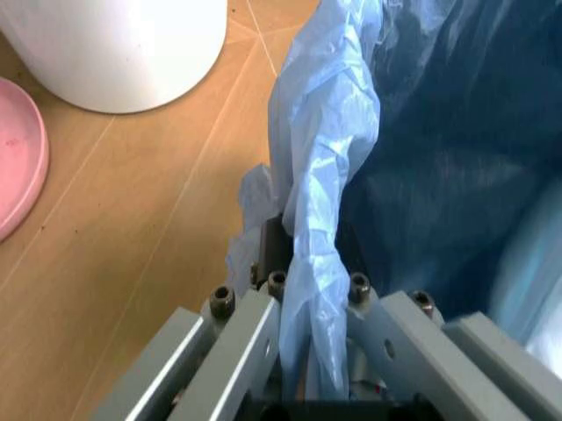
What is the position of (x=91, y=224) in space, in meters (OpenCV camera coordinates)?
(-0.260, 0.013, 0.387)

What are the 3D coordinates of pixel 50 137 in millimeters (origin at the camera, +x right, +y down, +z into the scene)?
(-339, -83, 413)

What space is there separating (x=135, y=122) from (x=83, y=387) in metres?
0.287

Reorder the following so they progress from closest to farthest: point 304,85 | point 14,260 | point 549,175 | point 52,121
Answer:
1. point 304,85
2. point 549,175
3. point 14,260
4. point 52,121

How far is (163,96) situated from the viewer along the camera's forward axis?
0.444m

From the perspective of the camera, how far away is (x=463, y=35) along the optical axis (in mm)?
165

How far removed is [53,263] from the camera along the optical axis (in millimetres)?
365

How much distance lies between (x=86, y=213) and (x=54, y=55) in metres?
0.159

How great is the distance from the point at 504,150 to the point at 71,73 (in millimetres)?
489

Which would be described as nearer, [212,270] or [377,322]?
[377,322]

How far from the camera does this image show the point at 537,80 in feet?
0.531

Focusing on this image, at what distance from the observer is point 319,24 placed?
0.382 feet

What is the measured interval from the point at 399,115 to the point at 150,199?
0.350m

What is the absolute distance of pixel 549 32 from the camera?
15.2 cm

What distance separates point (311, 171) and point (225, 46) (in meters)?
0.497

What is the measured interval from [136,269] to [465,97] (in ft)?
1.279

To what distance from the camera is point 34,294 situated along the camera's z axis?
13.80 inches

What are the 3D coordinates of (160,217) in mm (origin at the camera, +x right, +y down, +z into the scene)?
(-172, 6, 408)

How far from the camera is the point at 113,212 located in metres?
0.398

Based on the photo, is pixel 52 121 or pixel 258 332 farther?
pixel 52 121

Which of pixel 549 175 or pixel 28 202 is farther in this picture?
pixel 28 202

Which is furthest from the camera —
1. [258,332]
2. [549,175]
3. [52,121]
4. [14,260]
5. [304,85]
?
[52,121]

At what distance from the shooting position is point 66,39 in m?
0.342
